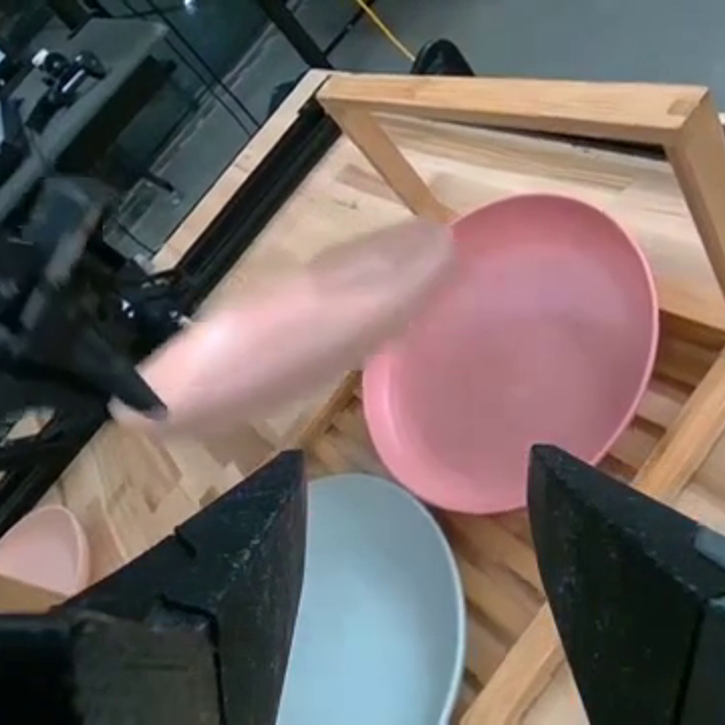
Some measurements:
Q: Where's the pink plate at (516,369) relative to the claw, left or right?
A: Should be right.
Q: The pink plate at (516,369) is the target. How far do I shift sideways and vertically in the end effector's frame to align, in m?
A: Go 0.083 m to the right and 0.082 m down.
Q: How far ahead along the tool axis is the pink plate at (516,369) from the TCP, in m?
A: Approx. 0.263 m.
